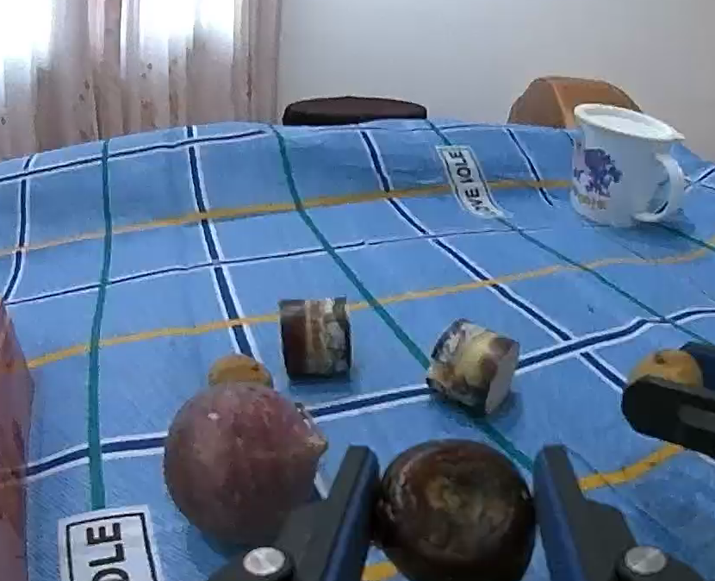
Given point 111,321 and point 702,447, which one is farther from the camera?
point 111,321

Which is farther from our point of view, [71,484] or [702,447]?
[71,484]

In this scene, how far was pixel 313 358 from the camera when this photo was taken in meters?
0.223

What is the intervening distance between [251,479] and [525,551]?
0.250 ft

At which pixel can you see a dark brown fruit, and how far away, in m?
(456, 519), 0.099 m

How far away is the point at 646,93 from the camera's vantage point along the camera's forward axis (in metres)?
2.150

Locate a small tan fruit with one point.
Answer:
(237, 372)

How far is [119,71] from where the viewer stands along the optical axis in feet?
4.511

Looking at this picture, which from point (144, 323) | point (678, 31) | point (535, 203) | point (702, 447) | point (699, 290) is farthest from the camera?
point (678, 31)

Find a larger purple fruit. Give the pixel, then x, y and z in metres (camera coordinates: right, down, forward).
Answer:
(237, 463), at (-0.034, 0.046, 0.138)

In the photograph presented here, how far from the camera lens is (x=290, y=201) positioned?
0.422m

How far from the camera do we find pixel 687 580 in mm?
59

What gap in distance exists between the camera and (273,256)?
348 millimetres

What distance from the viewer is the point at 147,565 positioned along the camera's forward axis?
0.143 m

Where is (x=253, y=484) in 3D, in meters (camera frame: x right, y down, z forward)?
(-0.030, 0.053, 0.138)

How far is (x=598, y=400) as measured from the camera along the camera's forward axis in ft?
0.707

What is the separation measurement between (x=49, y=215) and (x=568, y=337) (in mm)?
393

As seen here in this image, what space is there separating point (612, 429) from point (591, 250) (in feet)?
0.673

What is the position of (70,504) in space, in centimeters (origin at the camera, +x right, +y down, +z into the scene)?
(-11.0, 7.4, 16.2)

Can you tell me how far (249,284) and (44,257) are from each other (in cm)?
18.0
